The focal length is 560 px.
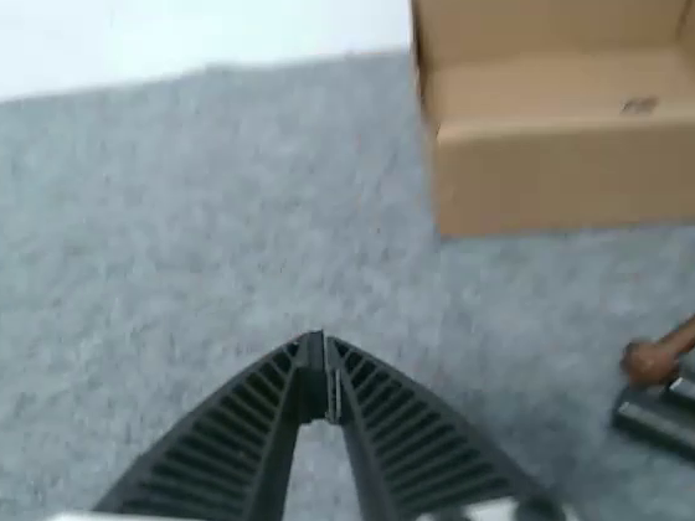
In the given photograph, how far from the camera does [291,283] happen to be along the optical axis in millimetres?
287

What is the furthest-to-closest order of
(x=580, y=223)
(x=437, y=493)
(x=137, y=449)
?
(x=580, y=223) → (x=137, y=449) → (x=437, y=493)

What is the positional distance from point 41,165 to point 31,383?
184 millimetres

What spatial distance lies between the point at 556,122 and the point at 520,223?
0.197ft

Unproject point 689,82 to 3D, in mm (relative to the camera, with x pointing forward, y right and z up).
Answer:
(367, 227, 118)

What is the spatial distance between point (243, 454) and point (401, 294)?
0.185 metres

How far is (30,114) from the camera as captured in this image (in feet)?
1.436

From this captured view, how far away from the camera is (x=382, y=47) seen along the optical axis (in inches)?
17.84

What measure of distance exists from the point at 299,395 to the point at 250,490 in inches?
1.31

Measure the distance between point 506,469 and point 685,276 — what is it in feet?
0.734

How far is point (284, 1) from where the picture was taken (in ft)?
1.395

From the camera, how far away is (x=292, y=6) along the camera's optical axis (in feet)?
1.405

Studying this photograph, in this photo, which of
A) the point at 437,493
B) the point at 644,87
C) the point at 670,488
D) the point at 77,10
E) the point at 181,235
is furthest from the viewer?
the point at 77,10

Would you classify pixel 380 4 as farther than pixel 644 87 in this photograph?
Yes

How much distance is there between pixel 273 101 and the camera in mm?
413

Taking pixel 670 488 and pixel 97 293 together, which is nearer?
pixel 670 488

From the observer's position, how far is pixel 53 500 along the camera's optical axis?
22.3cm

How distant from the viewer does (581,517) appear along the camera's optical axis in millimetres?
196

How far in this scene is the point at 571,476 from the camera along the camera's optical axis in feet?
0.676

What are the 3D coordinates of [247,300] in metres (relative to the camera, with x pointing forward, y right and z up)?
(0.282, -0.050, -0.020)

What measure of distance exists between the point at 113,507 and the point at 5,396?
21.8cm

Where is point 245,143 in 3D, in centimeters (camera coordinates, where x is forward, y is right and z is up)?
(37.8, -6.9, 7.9)

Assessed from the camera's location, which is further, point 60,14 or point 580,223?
point 60,14
